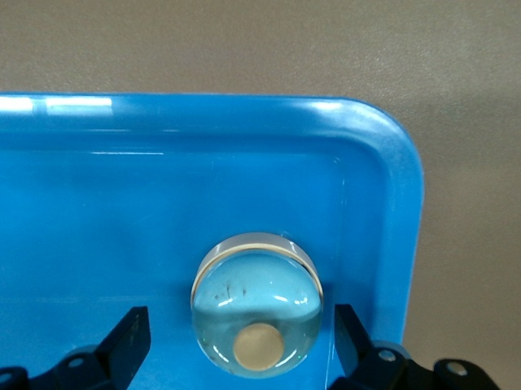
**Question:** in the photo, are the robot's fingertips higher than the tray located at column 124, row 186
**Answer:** No.

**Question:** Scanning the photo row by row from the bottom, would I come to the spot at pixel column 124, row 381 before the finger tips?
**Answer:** Yes.

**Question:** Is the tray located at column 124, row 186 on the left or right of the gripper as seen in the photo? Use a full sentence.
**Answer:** To reach the tray located at column 124, row 186, the hand has to go left.

